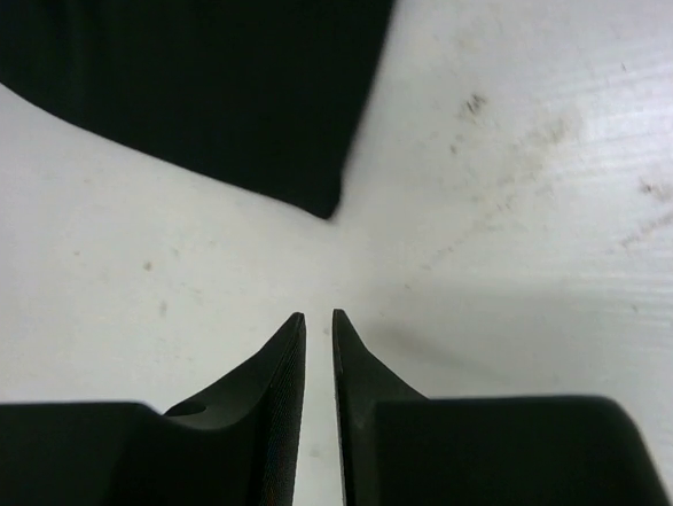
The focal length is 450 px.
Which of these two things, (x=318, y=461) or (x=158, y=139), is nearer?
(x=318, y=461)

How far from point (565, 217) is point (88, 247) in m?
0.28

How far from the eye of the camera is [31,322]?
12.92 inches

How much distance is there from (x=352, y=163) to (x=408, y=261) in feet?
0.17

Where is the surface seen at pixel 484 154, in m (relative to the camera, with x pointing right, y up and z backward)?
(0.058, 0.039, -0.178)

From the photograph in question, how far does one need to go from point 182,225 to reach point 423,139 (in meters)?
0.14

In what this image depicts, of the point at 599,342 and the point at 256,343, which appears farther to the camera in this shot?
the point at 256,343

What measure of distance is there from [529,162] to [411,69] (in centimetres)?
6.3

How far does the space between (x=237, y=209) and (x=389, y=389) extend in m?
0.17

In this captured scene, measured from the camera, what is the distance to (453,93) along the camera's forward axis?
182mm

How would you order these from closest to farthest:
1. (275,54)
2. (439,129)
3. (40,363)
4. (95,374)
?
1. (439,129)
2. (275,54)
3. (95,374)
4. (40,363)

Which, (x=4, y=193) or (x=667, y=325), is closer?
(x=667, y=325)

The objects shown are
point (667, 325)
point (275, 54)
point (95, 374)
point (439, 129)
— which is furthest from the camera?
point (95, 374)

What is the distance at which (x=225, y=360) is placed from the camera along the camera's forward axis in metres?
0.24

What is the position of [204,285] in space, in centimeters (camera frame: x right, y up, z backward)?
(-7.2, -1.8, -24.7)

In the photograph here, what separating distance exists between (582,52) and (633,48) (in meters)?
0.01

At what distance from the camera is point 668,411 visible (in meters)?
0.15

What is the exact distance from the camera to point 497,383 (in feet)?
0.58

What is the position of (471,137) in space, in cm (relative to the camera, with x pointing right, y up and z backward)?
(5.3, 4.6, -17.9)

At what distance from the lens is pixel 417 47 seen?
0.19 metres

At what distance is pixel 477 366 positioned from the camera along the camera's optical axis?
0.18m

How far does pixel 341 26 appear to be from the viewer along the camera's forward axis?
0.20 metres

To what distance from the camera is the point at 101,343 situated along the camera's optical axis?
0.953ft
